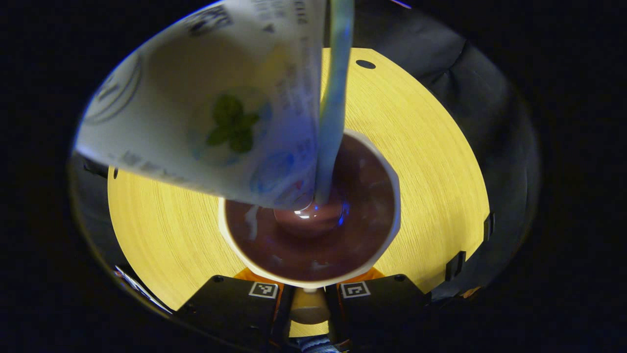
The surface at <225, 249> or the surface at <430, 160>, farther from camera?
surface at <430, 160>
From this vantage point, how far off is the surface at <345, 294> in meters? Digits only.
0.054
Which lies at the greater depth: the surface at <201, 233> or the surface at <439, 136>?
surface at <439, 136>
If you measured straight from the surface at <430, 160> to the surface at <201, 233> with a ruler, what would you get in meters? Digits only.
0.423
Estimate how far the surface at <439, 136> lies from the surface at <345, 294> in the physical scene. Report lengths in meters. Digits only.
0.383
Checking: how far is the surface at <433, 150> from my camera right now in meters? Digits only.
0.247
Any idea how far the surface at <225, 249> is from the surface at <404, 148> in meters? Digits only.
0.346
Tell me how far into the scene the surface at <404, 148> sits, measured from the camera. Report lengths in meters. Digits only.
0.247
